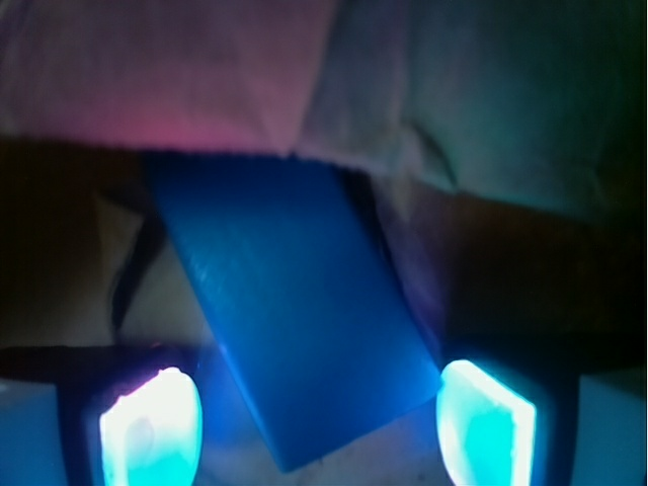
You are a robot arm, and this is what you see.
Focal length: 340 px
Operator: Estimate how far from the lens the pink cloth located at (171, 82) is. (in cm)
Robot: Roughly 8.0 cm from the viewpoint.
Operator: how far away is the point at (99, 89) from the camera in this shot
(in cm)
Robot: About 8.0 cm.
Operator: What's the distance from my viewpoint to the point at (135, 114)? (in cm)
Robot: 8.1 cm, roughly.
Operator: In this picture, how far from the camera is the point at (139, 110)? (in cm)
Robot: 8.1 cm, roughly.
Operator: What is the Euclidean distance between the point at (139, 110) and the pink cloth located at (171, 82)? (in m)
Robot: ~0.011 m
